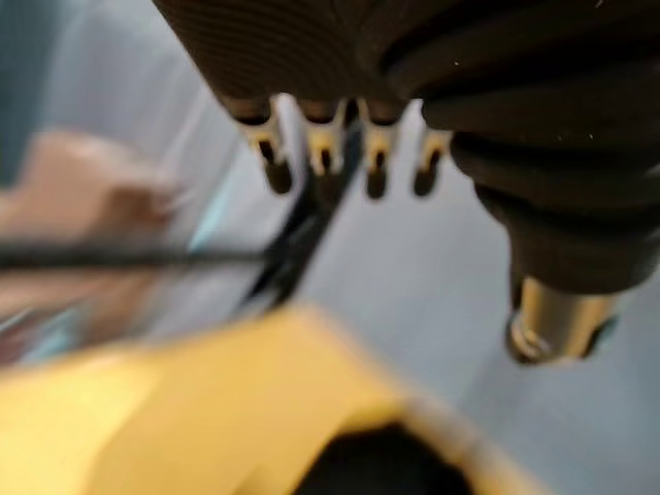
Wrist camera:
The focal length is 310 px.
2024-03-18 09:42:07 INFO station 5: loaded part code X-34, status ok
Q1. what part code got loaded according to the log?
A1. X-34

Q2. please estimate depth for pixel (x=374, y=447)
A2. 22.0 cm.

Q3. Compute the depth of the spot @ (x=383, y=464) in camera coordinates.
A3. 21.3 cm.

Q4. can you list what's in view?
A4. dark ridged gripper parts with metal tips, a blurry yellow object, a dark rod-like shape, a blurry skin-toned shape, a greyish background

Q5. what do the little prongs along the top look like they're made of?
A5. they look like shiny metal, with a goldish tint.

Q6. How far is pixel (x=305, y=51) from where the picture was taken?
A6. 6.5 cm.

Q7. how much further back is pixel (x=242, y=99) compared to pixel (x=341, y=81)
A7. 2.7 cm.

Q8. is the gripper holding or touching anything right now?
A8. nothing that i can see

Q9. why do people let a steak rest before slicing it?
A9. resting helps the meat hold onto its juices so less runs out when you cut it.

